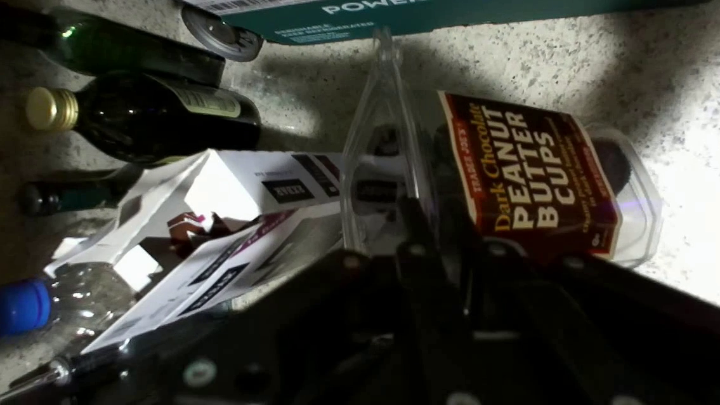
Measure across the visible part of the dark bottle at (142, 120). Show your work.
Physical size ≈ 8.6 cm
Edges: (135, 162), (150, 75)
Size in pixels = sqrt((150 - 135)^2 + (162 - 75)^2) = 88 px
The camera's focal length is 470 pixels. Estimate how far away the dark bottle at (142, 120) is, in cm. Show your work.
Depth = focal length * physical size / size in pixels = 470 * 8.6 / 88 = 45.9 cm
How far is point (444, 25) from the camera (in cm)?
46.8
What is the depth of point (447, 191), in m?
0.173
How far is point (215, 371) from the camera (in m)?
0.084
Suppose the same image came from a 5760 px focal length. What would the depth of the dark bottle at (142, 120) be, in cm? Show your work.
Depth = focal length * physical size / size in pixels = 5760 * 8.6 / 88 = 562.9 cm
